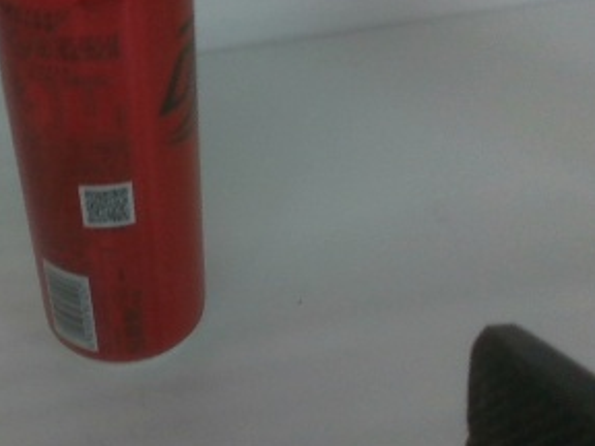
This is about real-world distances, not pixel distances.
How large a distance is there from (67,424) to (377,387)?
0.100 m

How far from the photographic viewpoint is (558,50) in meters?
0.486

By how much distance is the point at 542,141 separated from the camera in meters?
0.425

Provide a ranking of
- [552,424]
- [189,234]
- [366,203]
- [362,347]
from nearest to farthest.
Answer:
[552,424] → [189,234] → [362,347] → [366,203]

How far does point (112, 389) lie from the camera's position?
307 millimetres

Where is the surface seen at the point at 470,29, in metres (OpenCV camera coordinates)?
(0.089, -0.101, 0.501)

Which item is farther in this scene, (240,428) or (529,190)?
(529,190)

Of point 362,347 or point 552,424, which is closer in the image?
point 552,424

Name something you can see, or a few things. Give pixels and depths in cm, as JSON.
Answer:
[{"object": "can", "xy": [102, 120], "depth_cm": 23.2}]

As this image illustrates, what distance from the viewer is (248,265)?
355mm

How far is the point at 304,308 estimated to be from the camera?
0.338 meters

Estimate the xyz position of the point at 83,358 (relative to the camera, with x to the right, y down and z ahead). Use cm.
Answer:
(-7.3, 4.7, 31.7)

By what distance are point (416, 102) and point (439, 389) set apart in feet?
0.577

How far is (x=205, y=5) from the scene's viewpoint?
0.461 m

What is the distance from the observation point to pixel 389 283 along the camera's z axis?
0.350 metres

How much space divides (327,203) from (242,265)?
0.168ft

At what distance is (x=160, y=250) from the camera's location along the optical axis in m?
0.270

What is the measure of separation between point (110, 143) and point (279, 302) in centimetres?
12.1
